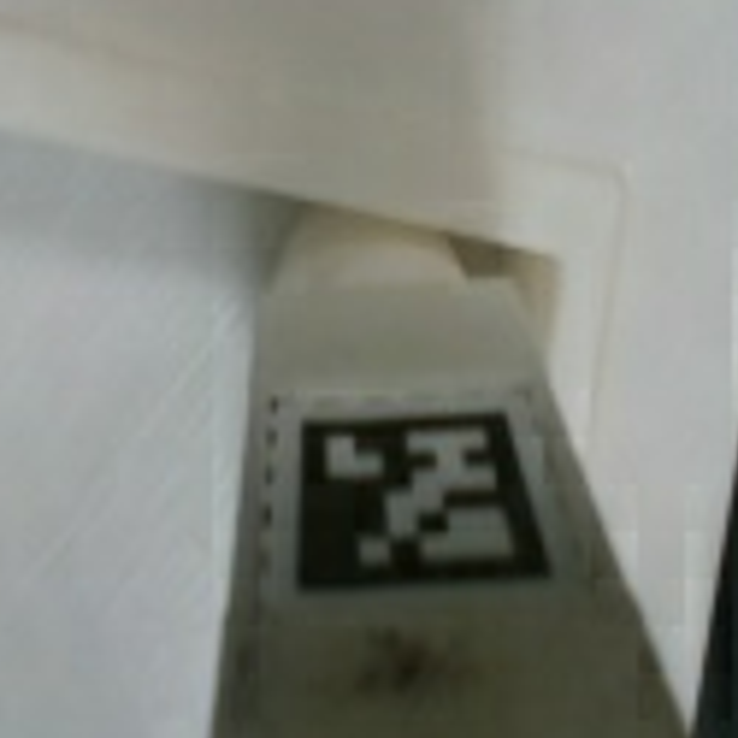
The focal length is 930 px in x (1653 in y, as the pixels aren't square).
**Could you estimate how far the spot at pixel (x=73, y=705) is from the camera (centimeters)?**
14.8

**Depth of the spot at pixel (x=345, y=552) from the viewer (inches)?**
3.0

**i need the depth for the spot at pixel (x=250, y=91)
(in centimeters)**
10.7

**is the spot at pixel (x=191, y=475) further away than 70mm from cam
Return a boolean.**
True

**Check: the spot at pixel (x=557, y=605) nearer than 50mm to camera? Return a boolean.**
False

